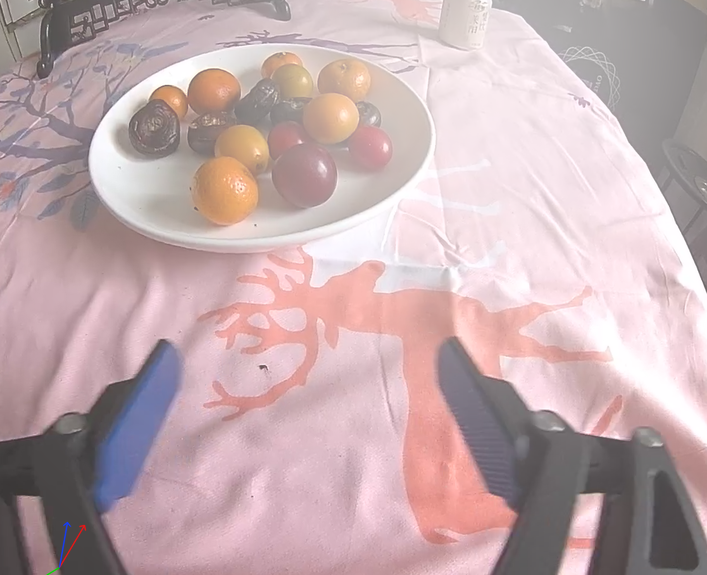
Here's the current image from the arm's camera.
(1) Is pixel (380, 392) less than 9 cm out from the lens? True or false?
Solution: false
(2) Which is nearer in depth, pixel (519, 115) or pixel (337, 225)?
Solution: That would be pixel (337, 225).
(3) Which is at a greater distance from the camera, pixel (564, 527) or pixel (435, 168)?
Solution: Pixel (435, 168).
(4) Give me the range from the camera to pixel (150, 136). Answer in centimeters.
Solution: Depth: 24.0 cm.
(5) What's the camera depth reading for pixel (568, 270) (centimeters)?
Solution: Around 23.4 cm.
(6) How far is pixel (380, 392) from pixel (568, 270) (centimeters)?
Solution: Somewhere around 15.2 cm.
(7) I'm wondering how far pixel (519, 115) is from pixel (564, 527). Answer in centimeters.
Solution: That's roughly 37.0 cm.
